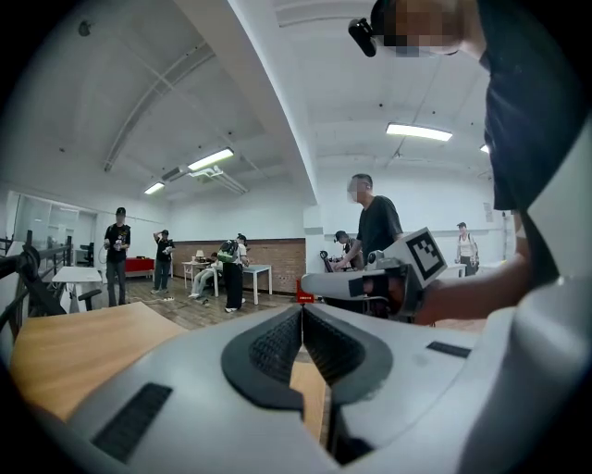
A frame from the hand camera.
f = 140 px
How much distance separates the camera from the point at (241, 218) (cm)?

Roughly 380.7 cm

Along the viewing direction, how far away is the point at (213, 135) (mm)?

Roughly 2281 mm

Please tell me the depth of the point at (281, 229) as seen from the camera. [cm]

Roughly 353.2 cm

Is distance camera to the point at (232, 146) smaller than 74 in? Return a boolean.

False

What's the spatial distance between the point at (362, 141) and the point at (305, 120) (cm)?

Roughly 142.2 cm

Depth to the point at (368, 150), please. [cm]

Roughly 274.6 cm

